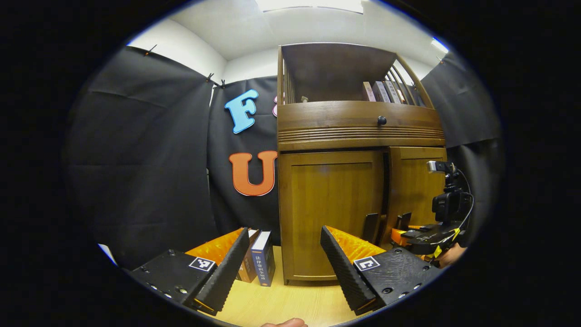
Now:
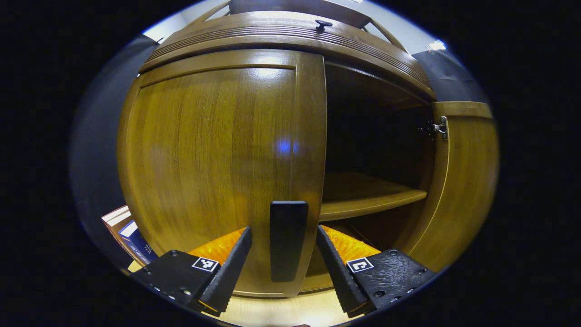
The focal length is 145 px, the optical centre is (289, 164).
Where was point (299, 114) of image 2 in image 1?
[378, 182]
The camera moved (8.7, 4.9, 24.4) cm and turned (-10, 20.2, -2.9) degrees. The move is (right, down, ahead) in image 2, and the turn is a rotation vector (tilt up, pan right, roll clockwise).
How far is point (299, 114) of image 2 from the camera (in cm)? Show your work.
In image 1: (378, 182)
Lens distortion: too large to triangulate
Depth ≈ 12.2 cm
